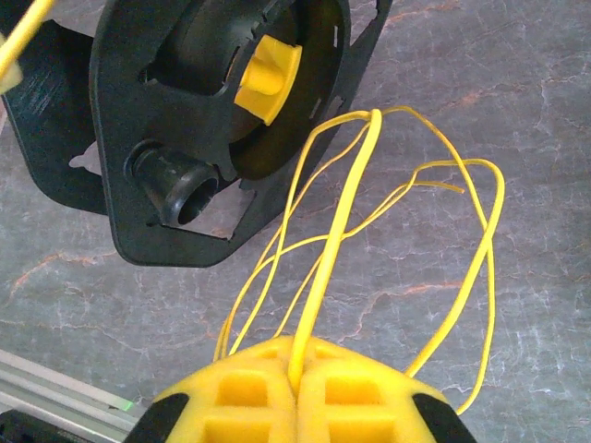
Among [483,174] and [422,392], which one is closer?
[422,392]

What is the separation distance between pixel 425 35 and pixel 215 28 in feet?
0.871

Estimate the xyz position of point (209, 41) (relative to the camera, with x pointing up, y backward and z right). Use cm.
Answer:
(7.8, -15.8, -4.0)

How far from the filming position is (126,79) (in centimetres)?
12.5

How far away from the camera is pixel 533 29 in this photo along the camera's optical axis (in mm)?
326

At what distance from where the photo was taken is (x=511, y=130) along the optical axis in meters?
0.317

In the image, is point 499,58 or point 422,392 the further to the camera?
point 499,58

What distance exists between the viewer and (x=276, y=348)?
83mm

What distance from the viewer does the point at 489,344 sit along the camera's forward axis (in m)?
0.292

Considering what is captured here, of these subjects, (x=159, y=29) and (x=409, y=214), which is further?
(x=409, y=214)

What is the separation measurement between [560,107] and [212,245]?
0.315 metres

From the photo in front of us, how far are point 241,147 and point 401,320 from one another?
19.9 cm

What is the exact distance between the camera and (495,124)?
0.321 meters

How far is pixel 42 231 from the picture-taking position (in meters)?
0.419

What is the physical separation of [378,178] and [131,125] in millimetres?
243

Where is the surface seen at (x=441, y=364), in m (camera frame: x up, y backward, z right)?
(-0.122, -0.301, 0.120)

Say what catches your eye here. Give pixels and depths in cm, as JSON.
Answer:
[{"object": "flat black spool", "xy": [130, 138], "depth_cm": 14.0}]

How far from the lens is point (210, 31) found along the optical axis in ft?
0.515
